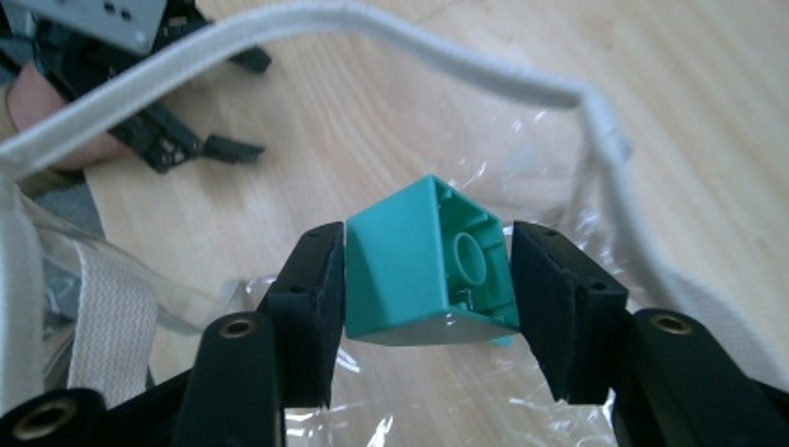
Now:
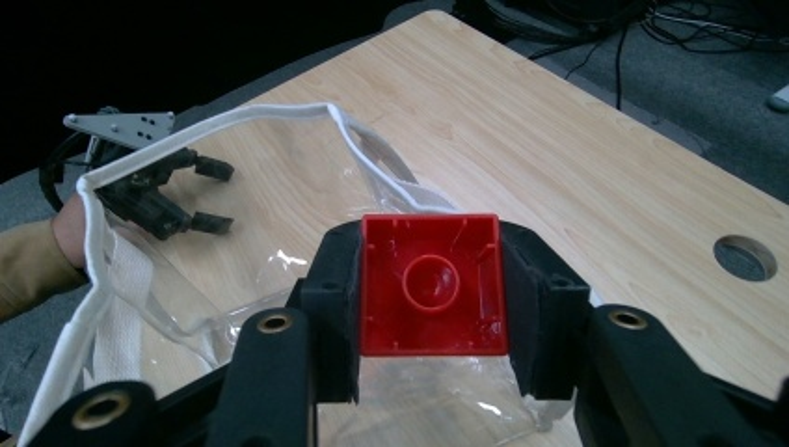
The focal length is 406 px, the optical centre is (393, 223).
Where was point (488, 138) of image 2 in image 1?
[670, 59]
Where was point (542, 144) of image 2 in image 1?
[757, 84]
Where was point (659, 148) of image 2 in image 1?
out of view
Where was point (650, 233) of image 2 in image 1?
out of view
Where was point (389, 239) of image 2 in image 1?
moved
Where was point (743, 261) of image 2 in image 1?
out of view
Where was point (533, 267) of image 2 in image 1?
on the gripper
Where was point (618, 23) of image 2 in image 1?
out of view
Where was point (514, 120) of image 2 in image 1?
[719, 30]
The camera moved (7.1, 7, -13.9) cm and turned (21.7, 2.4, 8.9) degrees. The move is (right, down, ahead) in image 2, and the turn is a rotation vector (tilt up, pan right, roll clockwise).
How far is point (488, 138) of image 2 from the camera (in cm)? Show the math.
Match in image 1: (670, 59)
Lens distortion: small
Without the rotation = (670, 59) rotated by (-21.7, -2.4, -8.9) degrees = (609, 188)
Shift in x = 609 - 488 = 121 px
Pixels from centre = 609 - 393 = 216 px
Depth = (focal length · move right - pixels from centre · move ahead) / shift = (406 · 7.1 - 216 · (-13.9)) / 121 = (2882.6 - (-3002.4)) / 121 = 5885 / 121 = 48.6 cm
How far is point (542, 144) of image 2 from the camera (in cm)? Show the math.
Match in image 1: (757, 84)
Lens distortion: small
Without the rotation = (757, 84) rotated by (-21.7, -2.4, -8.9) degrees = (691, 197)
Shift in x = 691 - 542 = 149 px
Pixels from centre = 691 - 393 = 298 px
Depth = (focal length · move right - pixels from centre · move ahead) / shift = (406 · 7.1 - 298 · (-13.9)) / 149 = (2882.6 - (-4142.2)) / 149 = 7024.8 / 149 = 47.1 cm
